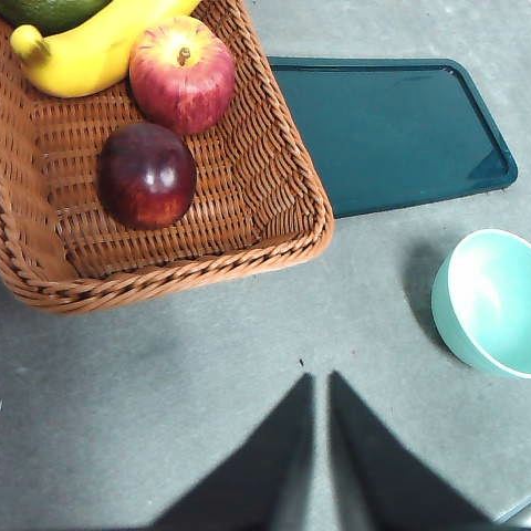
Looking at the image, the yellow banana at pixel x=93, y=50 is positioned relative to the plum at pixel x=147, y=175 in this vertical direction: up.
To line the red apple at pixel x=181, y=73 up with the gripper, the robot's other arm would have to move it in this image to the right.
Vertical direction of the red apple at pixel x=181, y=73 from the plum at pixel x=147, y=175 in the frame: up
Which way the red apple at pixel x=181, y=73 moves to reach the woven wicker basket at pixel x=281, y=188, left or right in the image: right.
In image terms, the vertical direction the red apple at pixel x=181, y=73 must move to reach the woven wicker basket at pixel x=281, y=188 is down.
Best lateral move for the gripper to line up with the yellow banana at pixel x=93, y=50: left.
